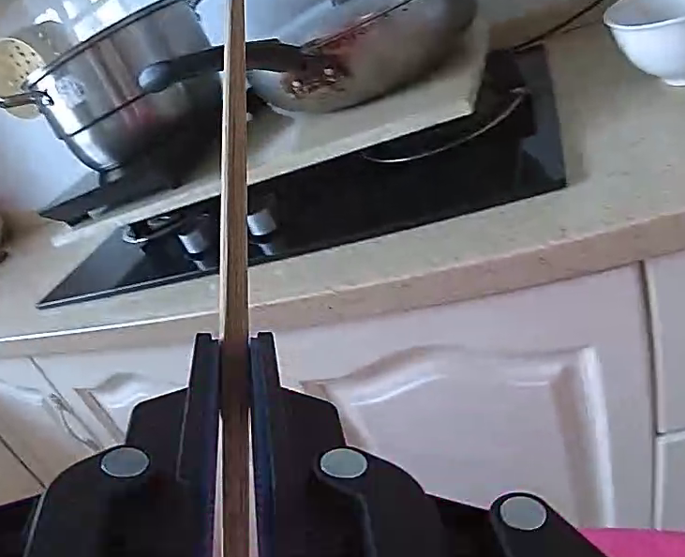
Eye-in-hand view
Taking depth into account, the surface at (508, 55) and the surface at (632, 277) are 37.1cm apart.
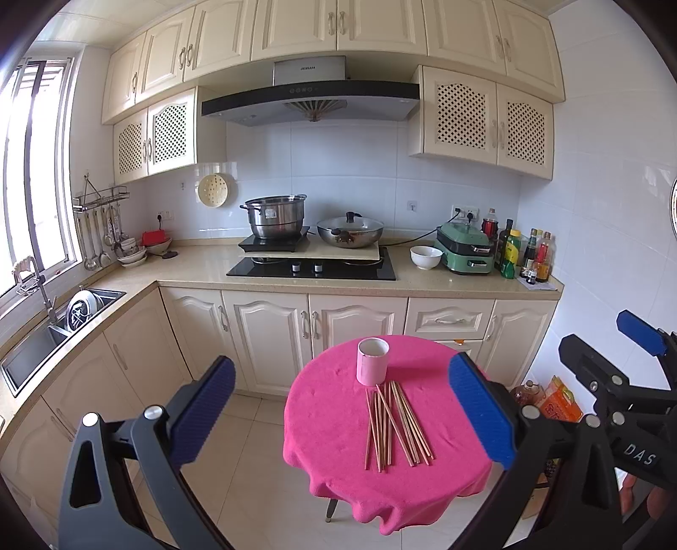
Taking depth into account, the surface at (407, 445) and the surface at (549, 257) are 119.2cm apart.
